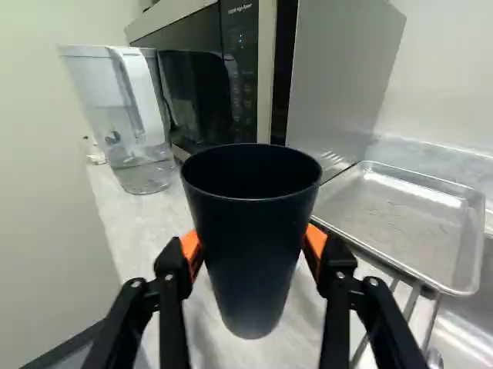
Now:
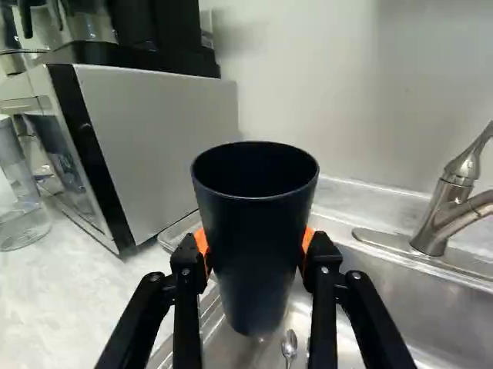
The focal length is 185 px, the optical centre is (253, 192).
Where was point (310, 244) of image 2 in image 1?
on the gripper
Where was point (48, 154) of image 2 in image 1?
[185, 99]
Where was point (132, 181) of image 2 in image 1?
[299, 130]
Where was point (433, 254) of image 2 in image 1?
out of view
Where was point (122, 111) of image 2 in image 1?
[321, 26]
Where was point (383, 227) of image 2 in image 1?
out of view
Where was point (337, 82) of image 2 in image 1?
out of view
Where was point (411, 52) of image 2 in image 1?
out of view
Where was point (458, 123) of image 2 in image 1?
out of view
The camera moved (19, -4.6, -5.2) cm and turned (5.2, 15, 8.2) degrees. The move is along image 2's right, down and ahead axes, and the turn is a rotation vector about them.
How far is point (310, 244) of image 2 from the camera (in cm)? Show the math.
In image 1: it moves with the camera, so can't triangulate
Depth: about 13.9 cm
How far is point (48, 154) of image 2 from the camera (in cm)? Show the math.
In image 1: (185, 99)
Lens distortion: too large to triangulate
Depth: about 39.1 cm
